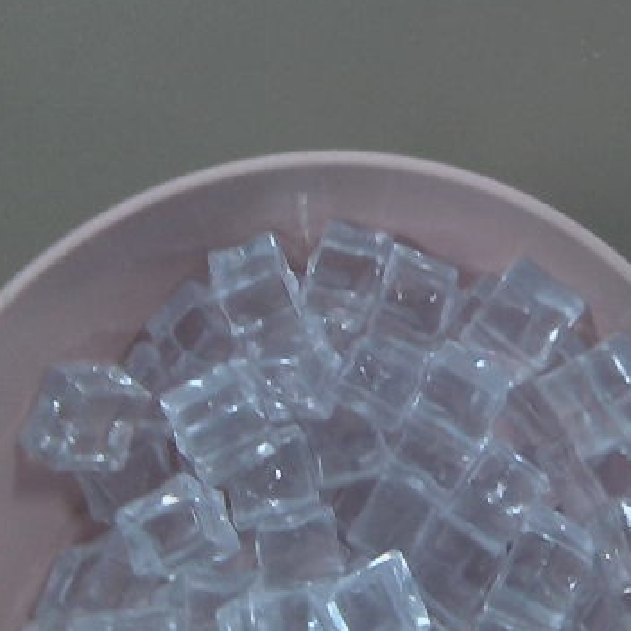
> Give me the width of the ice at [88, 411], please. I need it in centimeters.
Approx. 2.6 cm.
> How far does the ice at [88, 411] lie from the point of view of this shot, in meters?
Approx. 0.218 m.
